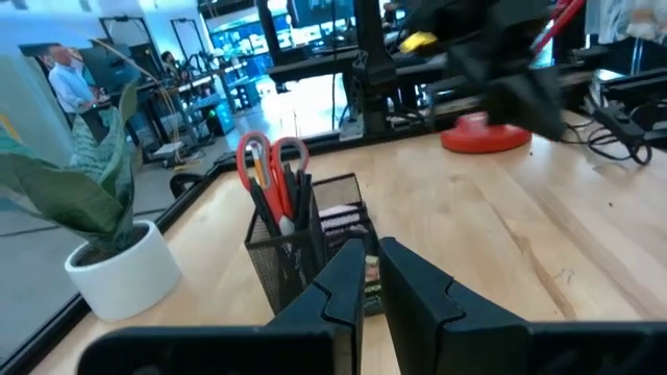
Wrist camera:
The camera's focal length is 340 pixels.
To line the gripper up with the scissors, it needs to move 7.5cm to the left.
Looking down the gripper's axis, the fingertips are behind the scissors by 20.8cm.
